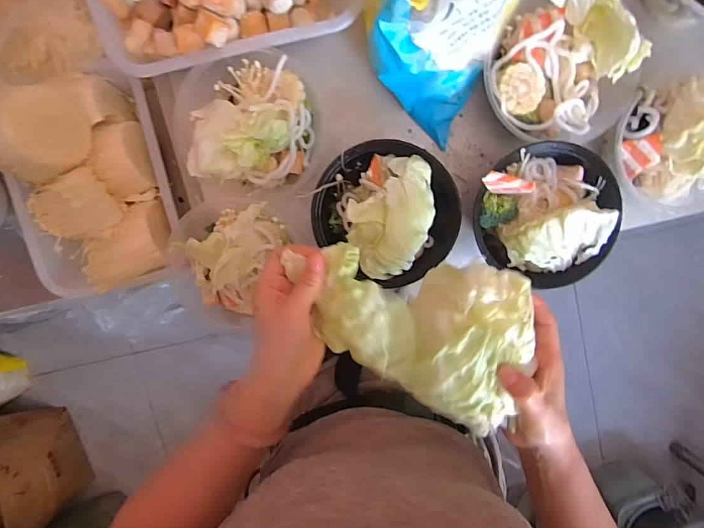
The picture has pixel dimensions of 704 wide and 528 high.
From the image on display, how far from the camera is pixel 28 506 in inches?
53.14

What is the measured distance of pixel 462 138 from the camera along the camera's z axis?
53.2 centimetres

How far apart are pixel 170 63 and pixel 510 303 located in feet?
1.432

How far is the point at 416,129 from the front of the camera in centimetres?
53.0

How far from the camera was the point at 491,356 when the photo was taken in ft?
1.109

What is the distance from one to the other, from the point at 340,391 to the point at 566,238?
314mm

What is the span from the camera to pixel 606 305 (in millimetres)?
1415

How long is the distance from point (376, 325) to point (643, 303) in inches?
57.37

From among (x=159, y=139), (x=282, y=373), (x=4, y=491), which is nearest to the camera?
(x=282, y=373)

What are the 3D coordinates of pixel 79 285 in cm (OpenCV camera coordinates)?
(-40.4, 3.3, 61.5)

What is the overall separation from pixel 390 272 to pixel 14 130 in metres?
0.456

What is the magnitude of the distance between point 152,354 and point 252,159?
4.343 ft

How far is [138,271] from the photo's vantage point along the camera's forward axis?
0.575 meters

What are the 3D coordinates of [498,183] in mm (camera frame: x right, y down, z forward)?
(164, -89, 453)

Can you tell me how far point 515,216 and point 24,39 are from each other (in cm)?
64.0

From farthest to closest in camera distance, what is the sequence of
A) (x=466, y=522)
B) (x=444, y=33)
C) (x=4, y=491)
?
(x=4, y=491) → (x=444, y=33) → (x=466, y=522)

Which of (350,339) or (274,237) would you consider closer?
(350,339)

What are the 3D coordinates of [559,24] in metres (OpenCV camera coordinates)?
(0.224, -0.256, 0.443)

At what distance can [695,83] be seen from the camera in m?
0.428

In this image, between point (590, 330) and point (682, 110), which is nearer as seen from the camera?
point (682, 110)

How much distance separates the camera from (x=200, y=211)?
0.554 metres

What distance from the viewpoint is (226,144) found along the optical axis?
1.476 feet

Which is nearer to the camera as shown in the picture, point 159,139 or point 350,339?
point 350,339
